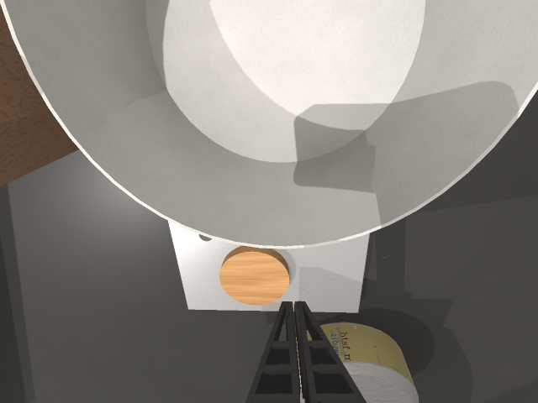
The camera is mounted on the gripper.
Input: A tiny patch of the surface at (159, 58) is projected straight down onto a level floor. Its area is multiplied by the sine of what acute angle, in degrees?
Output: 89 degrees
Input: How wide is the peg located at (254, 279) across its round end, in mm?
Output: 39 millimeters
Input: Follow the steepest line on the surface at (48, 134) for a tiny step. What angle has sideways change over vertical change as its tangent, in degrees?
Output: 0 degrees
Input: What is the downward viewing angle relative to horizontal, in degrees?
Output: 62 degrees
